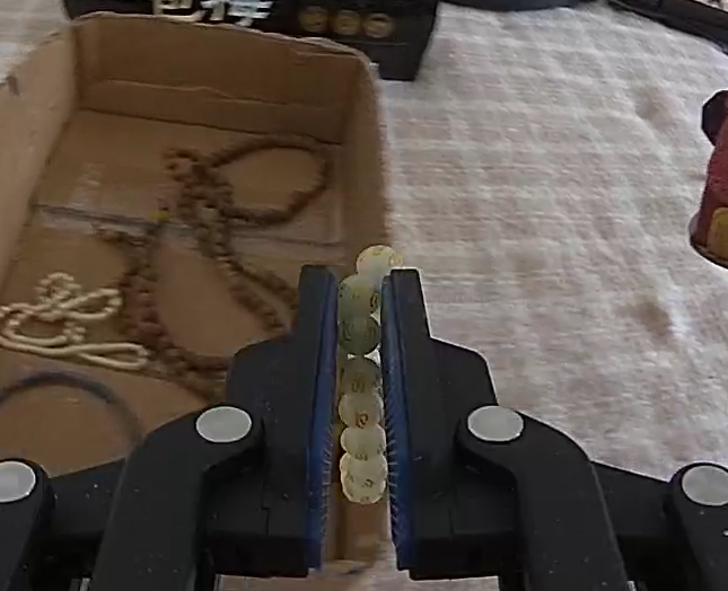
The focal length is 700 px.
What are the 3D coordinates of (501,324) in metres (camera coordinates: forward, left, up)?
(0.331, -0.065, -0.015)

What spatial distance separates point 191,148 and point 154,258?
3.09 inches

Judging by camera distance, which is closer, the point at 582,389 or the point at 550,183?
the point at 582,389

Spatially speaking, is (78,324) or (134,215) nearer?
(78,324)

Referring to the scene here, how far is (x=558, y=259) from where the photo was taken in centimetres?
36.2

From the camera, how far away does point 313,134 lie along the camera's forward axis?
0.374 meters

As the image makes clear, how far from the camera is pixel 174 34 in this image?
33.3 cm

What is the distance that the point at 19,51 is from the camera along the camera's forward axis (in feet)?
1.286

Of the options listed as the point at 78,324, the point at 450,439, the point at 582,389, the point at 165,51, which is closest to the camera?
the point at 450,439

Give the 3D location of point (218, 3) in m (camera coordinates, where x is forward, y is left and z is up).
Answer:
(0.384, 0.088, 0.172)

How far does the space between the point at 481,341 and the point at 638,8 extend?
417mm

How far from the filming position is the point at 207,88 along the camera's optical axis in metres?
0.357

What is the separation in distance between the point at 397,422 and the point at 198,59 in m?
0.304

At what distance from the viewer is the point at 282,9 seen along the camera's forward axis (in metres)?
0.392

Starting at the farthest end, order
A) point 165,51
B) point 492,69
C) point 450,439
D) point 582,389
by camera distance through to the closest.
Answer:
point 492,69 > point 165,51 > point 582,389 > point 450,439

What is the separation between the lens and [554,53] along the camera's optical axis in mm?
498

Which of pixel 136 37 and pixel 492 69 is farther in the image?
pixel 492 69

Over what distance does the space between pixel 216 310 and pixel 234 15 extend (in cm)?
19.7

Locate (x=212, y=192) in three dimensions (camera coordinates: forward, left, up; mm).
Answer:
(340, 75, 50)

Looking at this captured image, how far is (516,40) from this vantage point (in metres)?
0.500

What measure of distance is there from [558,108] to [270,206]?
223 mm

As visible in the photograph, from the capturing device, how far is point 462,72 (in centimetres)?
45.9

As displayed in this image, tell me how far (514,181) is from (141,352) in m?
0.232
